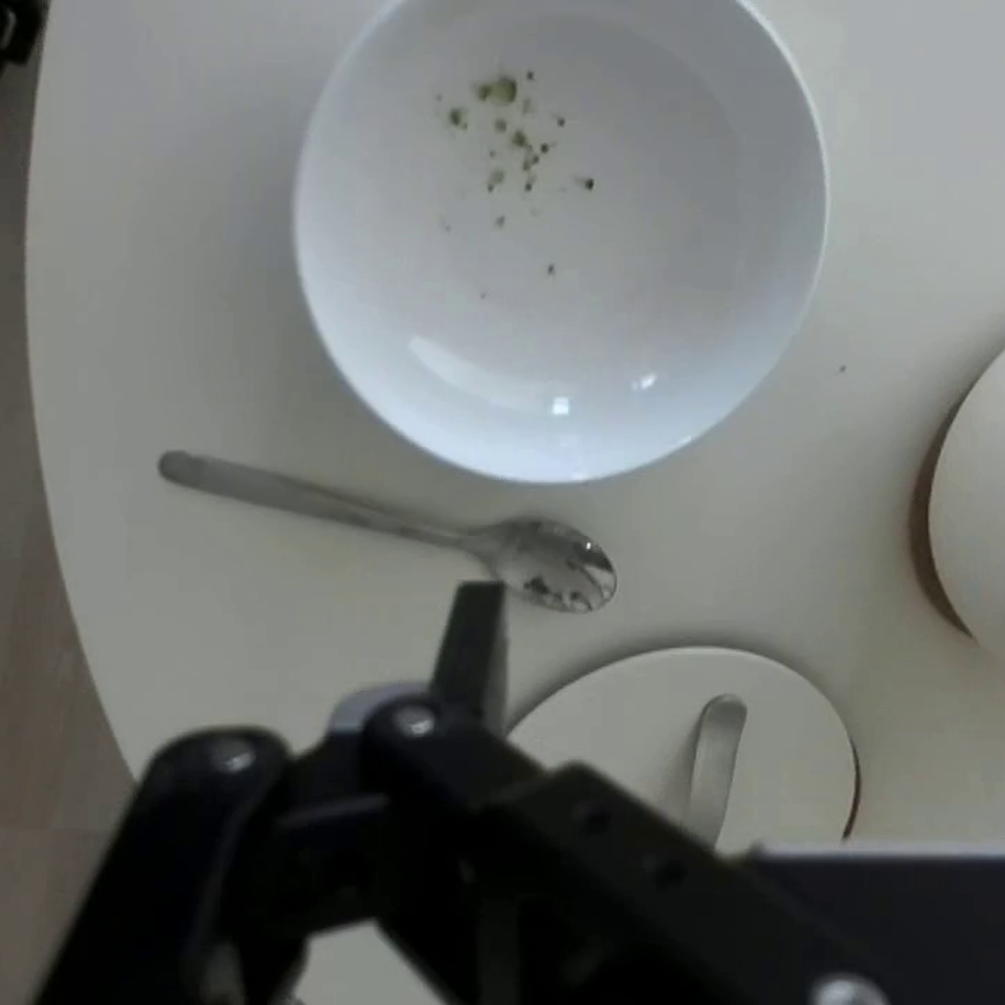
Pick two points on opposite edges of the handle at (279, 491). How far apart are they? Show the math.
Actual size ≈ 12.1 cm
Edges: (160, 463), (462, 536)
Size in pixels = sqrt((462 - 160)^2 + (536 - 463)^2) = 311 px
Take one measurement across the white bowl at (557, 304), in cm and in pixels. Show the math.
Actual size ≈ 17.8 cm
Edges: (296, 241), (824, 241)
Size in pixels = 824 - 296 = 528 px
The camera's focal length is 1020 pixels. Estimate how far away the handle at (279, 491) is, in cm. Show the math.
Distance = focal length * actual size / size in pixels = 1020 * 12.1 / 311 = 39.7 cm
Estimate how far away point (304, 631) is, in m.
0.437
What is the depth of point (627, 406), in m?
0.392
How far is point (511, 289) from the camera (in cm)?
38.7
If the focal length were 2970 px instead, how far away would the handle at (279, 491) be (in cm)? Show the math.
Distance = focal length * actual size / size in pixels = 2970 * 12.1 / 311 = 115.6 cm
